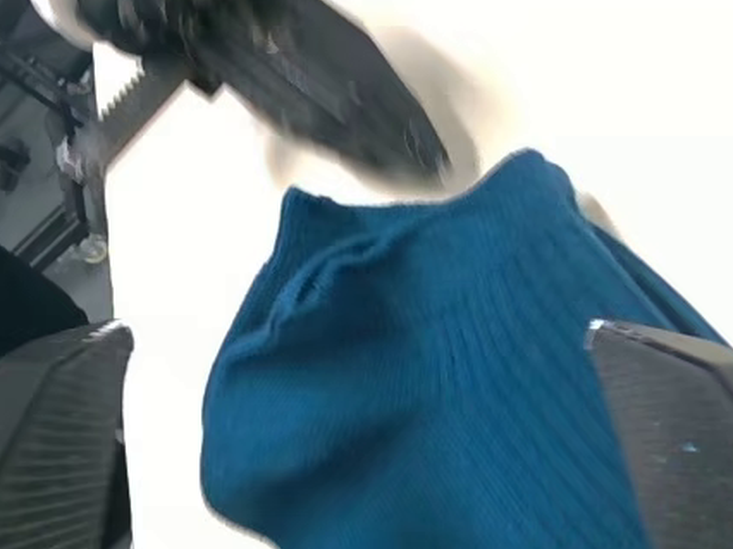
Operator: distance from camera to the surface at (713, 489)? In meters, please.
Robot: 0.077 meters
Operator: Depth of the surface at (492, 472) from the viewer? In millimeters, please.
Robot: 140 millimeters
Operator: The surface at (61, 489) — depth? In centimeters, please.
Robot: 7.1 centimeters
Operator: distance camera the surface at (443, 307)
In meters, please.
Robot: 0.158 meters
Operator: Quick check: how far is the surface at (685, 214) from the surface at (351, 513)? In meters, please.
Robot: 0.097 meters
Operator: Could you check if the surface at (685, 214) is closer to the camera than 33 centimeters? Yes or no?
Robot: Yes
